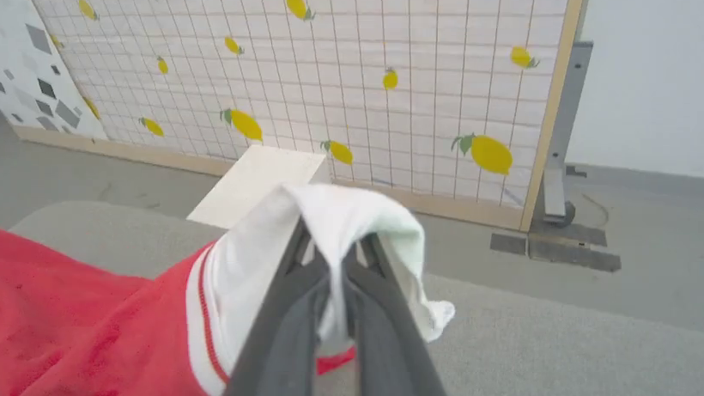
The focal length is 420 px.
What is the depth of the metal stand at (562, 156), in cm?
85.4
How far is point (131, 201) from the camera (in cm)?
125.5
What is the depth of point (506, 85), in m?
0.763
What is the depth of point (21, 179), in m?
1.464
